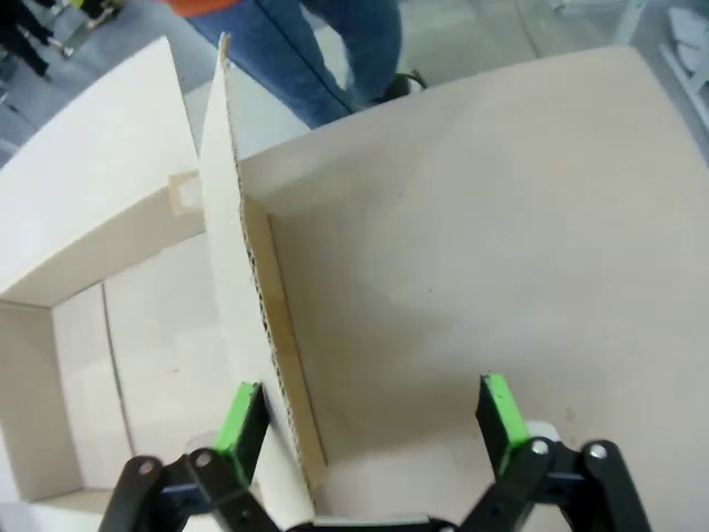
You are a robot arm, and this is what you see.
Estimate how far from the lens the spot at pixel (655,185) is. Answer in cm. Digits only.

27.7

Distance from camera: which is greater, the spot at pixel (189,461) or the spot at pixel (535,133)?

spot at pixel (535,133)

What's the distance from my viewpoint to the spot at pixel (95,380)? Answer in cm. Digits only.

38.3

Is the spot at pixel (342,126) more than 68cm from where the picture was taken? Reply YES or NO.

NO.

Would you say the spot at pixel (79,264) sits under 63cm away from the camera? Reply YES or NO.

YES.

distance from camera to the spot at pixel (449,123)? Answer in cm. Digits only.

33.3

